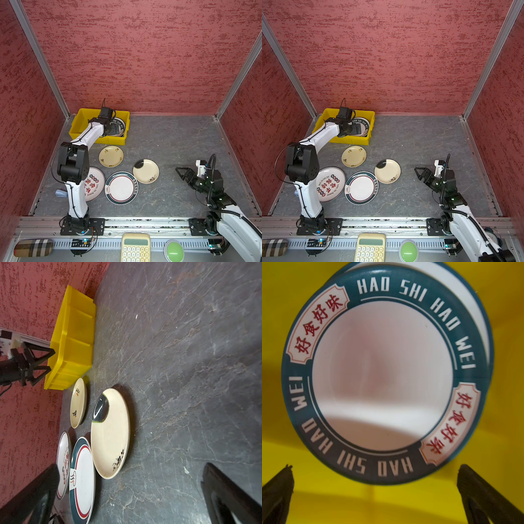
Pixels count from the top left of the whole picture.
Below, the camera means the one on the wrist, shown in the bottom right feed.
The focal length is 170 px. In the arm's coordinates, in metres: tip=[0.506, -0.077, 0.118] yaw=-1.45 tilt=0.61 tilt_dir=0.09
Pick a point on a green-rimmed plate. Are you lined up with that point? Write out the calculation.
Green-rimmed plate: pixel (382, 376)
Spot straight below the gripper: (372, 449)
Offset right in the picture ≈ 0.010 m
Offset up in the picture ≈ 0.063 m
Picture right, in the arm's axes = (cos(yaw), sin(yaw)) = (cos(-1.45), sin(-1.45)) = (0.121, -0.993)
Picture up, in the arm's axes = (-sin(yaw), cos(yaw)) = (0.993, 0.121)
Move = offset right × picture right + offset up × picture up = 0.010 × (0.121, -0.993) + 0.063 × (0.993, 0.121) = (0.064, -0.002) m
New position = tip + move = (0.506, -0.077) + (0.064, -0.002) = (0.570, -0.079) m
Length of the move = √(0.064² + (-0.002)²) = 0.064 m
Lined up (within 0.02 m)? 0.064 ≥ 0.02, so no
